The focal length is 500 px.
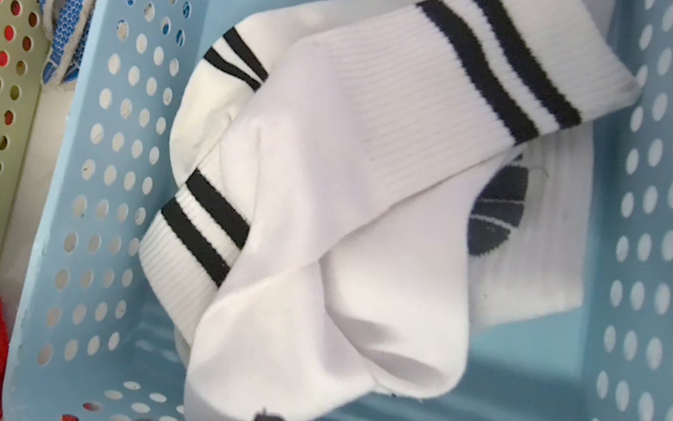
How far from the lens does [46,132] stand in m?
0.281

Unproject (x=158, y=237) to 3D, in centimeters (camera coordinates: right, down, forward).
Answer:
(-8.3, 1.2, 22.4)

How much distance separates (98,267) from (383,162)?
13.2 cm

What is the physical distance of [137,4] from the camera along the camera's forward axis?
20.3cm

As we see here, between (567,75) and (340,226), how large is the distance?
3.98 inches

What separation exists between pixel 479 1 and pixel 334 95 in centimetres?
7.2

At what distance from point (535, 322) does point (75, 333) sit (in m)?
0.191

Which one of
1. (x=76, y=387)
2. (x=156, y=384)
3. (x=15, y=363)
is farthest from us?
(x=156, y=384)

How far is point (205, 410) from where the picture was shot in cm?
19.5

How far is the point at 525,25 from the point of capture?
21.4 cm

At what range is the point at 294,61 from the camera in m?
0.194

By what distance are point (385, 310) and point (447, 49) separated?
0.096 metres

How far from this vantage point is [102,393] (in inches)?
8.42

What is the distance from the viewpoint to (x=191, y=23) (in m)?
0.251

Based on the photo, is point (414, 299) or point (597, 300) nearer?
point (414, 299)

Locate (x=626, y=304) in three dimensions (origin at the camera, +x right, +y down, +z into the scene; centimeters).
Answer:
(9.1, 2.8, 20.1)

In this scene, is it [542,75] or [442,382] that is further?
[542,75]

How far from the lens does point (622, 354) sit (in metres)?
0.199

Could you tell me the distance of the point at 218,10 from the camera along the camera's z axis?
0.866 ft

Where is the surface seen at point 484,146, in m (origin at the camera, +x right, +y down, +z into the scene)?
(0.049, -0.022, 0.196)

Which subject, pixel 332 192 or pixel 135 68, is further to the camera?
pixel 135 68

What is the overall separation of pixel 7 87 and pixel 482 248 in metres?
0.258

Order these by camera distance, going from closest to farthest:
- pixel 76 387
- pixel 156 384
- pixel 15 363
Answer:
pixel 15 363, pixel 76 387, pixel 156 384
